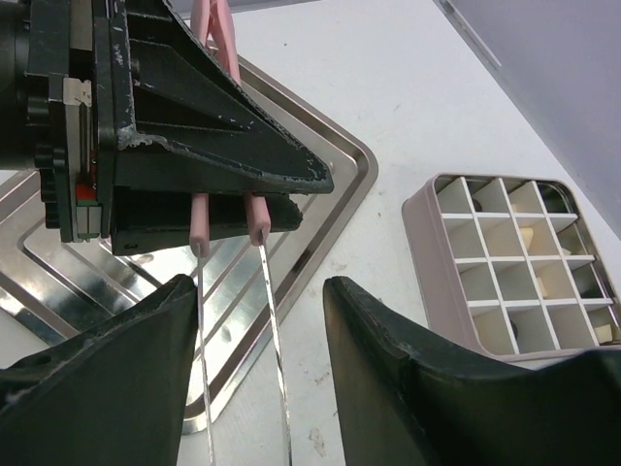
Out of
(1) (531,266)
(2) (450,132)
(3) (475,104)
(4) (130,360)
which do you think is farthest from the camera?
(3) (475,104)

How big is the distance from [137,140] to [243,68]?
15.58 inches

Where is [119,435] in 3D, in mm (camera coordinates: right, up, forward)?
(-33, -35, 70)

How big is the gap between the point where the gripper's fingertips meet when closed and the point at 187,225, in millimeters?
38

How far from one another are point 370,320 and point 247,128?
0.283ft

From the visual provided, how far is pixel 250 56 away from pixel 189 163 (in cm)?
41.8

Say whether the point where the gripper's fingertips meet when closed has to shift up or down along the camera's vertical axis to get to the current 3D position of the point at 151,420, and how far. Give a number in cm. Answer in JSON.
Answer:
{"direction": "down", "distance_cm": 2.3}

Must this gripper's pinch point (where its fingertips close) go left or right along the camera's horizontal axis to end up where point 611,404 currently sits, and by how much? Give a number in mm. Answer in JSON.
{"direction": "right", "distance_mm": 41}

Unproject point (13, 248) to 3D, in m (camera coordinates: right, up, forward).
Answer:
(-0.244, -0.012, 0.321)

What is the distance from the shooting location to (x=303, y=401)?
0.352 m

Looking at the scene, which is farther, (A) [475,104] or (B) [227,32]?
(A) [475,104]

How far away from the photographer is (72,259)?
334 mm

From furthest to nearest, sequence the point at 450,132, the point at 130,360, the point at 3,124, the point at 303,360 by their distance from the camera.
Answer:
1. the point at 450,132
2. the point at 303,360
3. the point at 3,124
4. the point at 130,360

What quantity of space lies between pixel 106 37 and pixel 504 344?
1.265 feet

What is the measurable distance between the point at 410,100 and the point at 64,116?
509 millimetres

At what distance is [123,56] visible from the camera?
12.0cm

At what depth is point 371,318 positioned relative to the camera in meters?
0.101

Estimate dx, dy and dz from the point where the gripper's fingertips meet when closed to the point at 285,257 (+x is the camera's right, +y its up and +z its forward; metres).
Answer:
(-0.007, -0.006, 0.252)

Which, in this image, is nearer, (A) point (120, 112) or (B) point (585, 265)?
(A) point (120, 112)

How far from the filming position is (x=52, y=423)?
1.95 inches

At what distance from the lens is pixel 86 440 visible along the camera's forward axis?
0.058 meters

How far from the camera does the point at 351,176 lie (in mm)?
467

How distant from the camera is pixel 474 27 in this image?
67.1cm

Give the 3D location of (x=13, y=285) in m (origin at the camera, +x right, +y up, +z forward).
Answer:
(-0.234, -0.042, 0.308)

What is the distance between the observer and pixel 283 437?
335 millimetres

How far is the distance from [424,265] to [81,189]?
1.181 ft

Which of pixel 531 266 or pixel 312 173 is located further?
pixel 531 266
